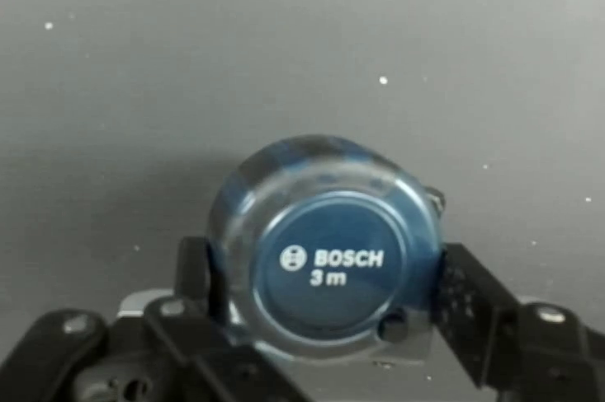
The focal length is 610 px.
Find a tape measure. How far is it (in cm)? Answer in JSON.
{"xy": [325, 220], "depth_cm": 14.6}
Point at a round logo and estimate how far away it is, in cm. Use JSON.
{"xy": [292, 257], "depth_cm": 14.7}
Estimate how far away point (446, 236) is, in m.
0.245
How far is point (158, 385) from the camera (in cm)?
11.8
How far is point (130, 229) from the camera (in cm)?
23.1
